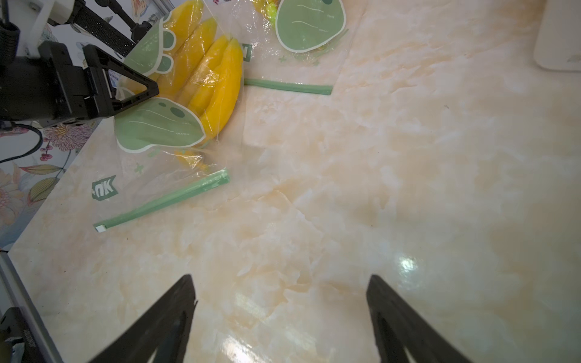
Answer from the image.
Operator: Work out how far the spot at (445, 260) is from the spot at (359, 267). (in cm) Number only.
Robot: 6.5
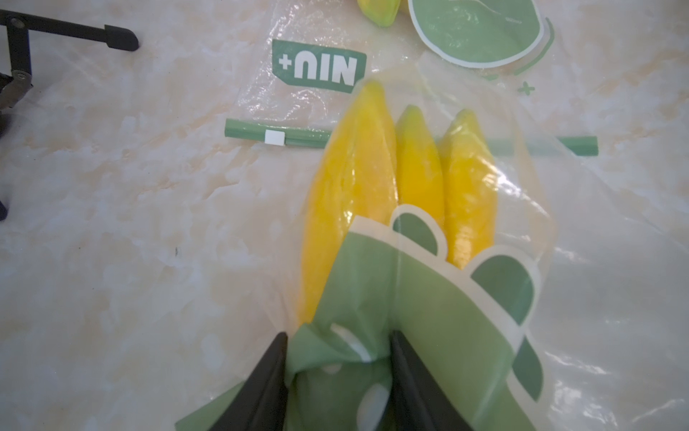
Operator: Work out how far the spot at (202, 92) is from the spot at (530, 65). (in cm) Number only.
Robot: 26.4
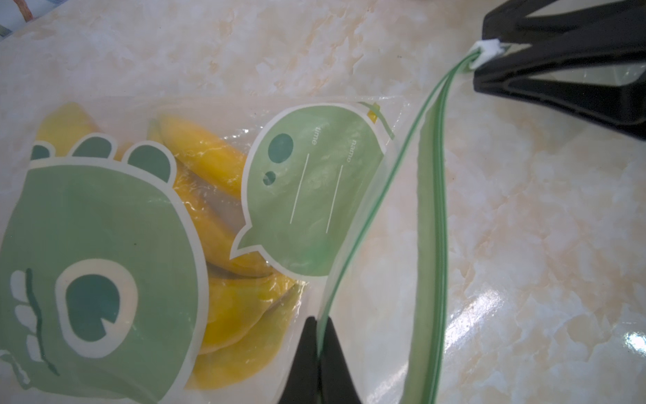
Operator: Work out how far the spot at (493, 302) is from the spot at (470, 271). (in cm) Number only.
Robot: 3.0
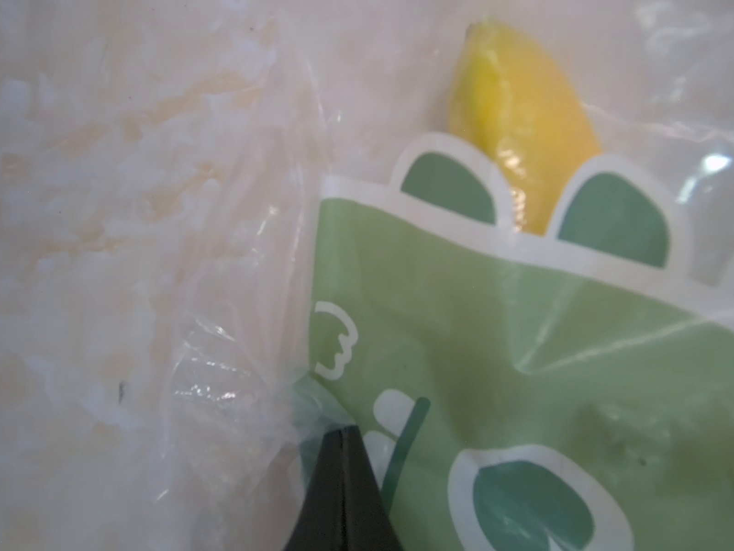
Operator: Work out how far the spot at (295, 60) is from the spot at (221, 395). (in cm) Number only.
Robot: 11.8
